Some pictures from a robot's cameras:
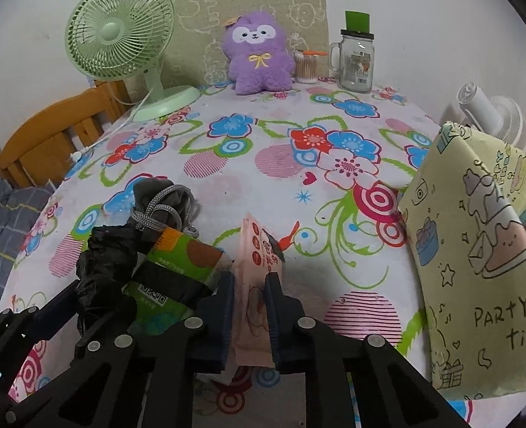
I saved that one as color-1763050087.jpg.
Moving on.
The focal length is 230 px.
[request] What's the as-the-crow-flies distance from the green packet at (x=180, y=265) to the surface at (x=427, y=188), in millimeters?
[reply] About 176 millimeters.
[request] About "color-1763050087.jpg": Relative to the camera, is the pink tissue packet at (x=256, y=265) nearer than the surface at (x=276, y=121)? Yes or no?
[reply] Yes.
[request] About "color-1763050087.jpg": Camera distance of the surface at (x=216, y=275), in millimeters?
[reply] I'd say 139 millimeters.
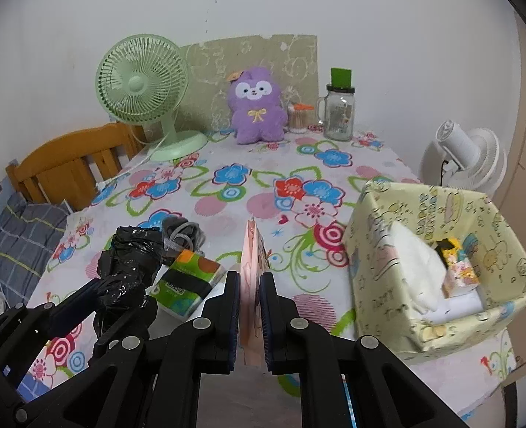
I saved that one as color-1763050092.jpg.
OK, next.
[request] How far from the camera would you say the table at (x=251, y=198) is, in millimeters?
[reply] About 367 millimeters from the camera.
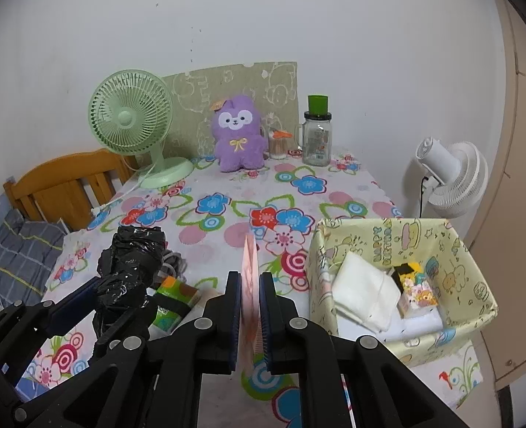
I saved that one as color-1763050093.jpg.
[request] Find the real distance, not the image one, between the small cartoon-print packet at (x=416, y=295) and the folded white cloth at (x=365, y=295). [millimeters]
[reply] Close to 80 millimeters.
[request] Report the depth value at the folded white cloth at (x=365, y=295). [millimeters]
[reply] It's 225 millimeters away.
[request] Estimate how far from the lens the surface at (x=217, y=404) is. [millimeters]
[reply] About 171 millimeters.
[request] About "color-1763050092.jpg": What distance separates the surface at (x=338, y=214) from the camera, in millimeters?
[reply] Roughly 323 millimeters.
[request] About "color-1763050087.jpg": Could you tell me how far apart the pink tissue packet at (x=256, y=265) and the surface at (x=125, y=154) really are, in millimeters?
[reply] Around 302 millimeters.
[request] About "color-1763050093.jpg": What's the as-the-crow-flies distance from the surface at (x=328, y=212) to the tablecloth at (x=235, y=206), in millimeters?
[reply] 184 millimeters
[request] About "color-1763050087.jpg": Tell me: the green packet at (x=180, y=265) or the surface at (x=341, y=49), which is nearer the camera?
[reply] Closer: the green packet at (x=180, y=265)
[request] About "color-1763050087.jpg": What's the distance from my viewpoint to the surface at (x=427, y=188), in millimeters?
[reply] Looks like 126 millimeters.
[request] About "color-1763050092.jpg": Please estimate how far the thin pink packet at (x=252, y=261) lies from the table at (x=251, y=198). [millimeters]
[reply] Around 242 millimeters.
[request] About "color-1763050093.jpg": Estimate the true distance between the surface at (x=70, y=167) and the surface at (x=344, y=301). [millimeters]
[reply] 980 millimeters
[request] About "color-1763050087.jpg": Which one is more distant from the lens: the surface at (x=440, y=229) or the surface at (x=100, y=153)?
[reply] The surface at (x=100, y=153) is the more distant one.
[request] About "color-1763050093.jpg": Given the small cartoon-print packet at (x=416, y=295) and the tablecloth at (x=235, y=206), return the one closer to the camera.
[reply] The small cartoon-print packet, it seems.
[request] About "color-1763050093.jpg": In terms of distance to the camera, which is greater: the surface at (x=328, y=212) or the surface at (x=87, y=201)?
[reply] The surface at (x=87, y=201) is further away.
